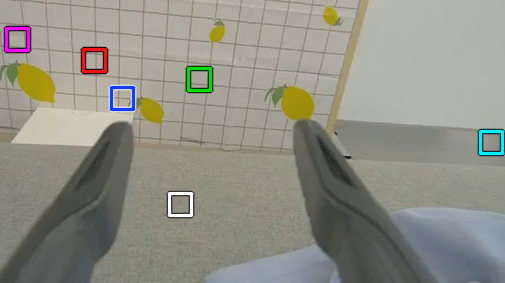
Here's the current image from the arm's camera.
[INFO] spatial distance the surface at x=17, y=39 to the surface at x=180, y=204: 26.5 inches
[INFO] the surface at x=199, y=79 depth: 35.3 inches
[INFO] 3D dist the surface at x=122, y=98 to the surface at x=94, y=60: 4.2 inches
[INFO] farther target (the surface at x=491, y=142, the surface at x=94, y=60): the surface at x=491, y=142
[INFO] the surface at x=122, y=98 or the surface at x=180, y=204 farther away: the surface at x=122, y=98
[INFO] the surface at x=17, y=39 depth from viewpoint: 30.7 inches
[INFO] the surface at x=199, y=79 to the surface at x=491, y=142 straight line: 39.6 inches
